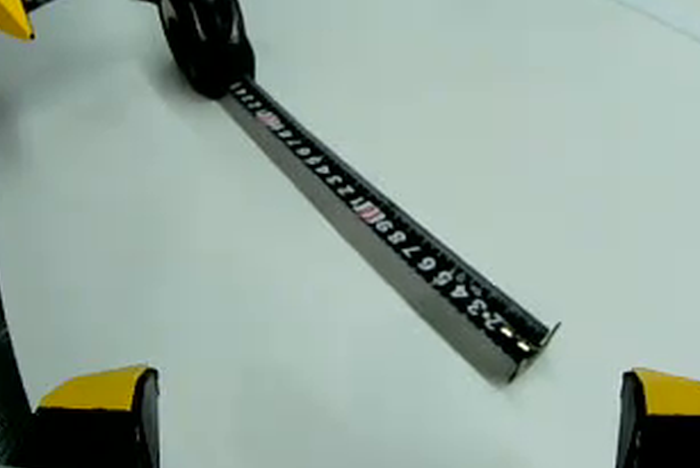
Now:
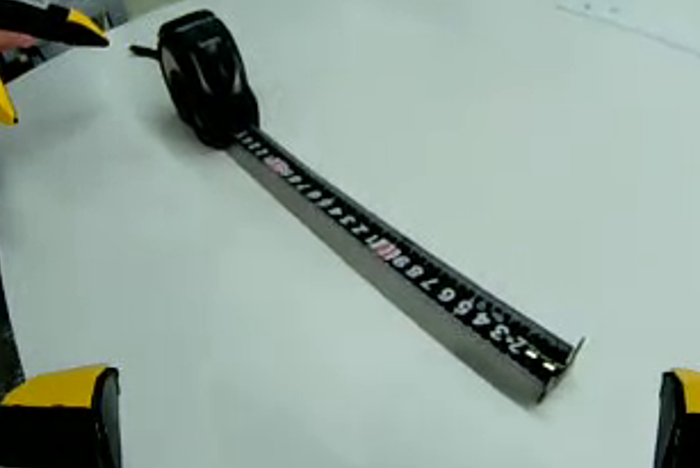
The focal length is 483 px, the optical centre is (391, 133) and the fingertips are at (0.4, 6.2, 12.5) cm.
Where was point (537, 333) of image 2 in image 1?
[514, 311]
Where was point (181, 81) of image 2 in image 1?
[178, 28]
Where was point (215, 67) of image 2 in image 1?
[212, 17]
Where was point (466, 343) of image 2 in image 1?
[443, 315]
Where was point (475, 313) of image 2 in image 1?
[454, 285]
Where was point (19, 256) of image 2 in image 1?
[9, 199]
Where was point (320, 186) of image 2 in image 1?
[309, 142]
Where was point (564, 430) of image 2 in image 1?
[534, 412]
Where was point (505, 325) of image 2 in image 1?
[482, 300]
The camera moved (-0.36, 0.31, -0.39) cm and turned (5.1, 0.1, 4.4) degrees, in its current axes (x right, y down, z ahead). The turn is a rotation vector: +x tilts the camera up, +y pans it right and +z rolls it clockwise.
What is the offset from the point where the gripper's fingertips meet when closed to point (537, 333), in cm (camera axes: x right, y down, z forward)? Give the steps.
In image 1: (514, 311)
Lens distortion: too large to triangulate
Depth: about 18.1 cm
Right of the camera: about 6.0 cm
Down from the camera: about 8.2 cm
Offset = (right, down, depth) - fingertips = (6.0, 8.2, 18.1) - (0.4, 6.2, 12.5) = (5.6, 2.0, 5.6) cm
Between the fingers? no
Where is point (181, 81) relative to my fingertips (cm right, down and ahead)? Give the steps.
In image 1: (178, 28)
Lens distortion: too large to triangulate
Depth: about 32.1 cm
Right of the camera: about -15.0 cm
Down from the camera: about -3.7 cm
Offset = (right, down, depth) - fingertips = (-15.0, -3.7, 32.1) - (0.4, 6.2, 12.5) = (-15.4, -9.9, 19.6) cm
Between the fingers? no
